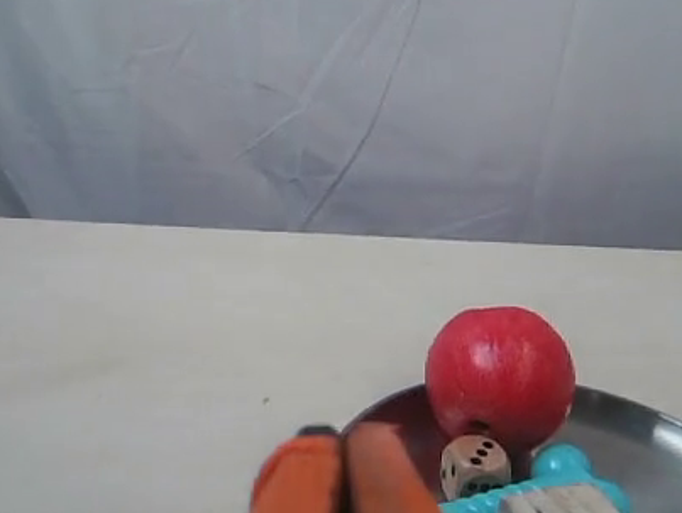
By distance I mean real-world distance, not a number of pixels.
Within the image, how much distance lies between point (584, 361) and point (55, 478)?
35.2 centimetres

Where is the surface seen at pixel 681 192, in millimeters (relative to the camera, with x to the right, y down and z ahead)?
(350, -66, 865)

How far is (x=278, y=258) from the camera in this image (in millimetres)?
655

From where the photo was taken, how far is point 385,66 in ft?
2.521

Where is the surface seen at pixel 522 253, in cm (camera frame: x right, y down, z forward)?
(15.8, -0.3, 72.5)

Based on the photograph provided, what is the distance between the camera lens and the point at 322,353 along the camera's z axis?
541 mm

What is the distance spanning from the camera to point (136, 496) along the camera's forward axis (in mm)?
406

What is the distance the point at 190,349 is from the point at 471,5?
41.8 cm

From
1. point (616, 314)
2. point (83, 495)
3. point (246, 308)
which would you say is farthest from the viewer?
point (616, 314)

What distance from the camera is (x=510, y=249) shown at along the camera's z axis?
2.391 ft

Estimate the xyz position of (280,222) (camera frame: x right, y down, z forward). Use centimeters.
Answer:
(-6.1, -3.4, 83.1)

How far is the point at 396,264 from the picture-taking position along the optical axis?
672 millimetres

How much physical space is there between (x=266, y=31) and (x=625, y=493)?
0.498m

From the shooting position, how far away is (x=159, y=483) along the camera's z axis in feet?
1.367

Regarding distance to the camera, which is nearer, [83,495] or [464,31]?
[83,495]

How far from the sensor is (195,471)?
427 mm

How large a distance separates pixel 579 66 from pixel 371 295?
0.329m

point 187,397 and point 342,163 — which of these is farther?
point 342,163

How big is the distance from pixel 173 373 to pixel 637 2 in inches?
21.11

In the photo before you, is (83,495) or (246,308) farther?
(246,308)

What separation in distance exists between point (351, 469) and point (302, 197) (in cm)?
72.7

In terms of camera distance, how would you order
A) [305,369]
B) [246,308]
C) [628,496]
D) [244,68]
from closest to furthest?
[628,496]
[305,369]
[246,308]
[244,68]

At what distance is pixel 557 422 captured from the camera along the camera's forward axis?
447 mm
